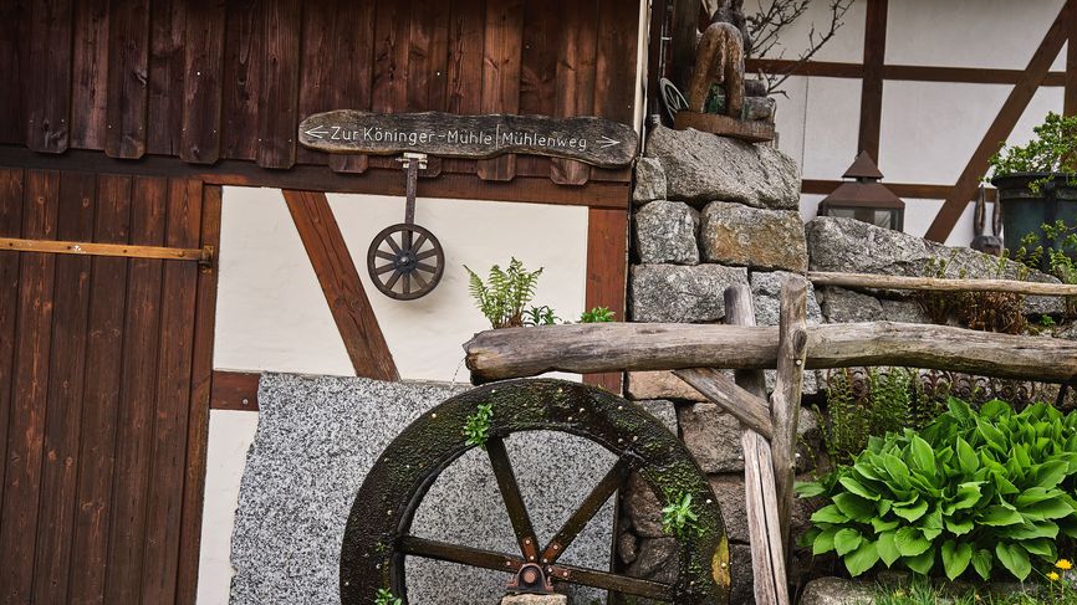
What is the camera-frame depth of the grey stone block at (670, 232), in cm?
518.8
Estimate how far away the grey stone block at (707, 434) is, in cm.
516.4
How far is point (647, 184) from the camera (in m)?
5.215
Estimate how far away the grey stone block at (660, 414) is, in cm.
510.5
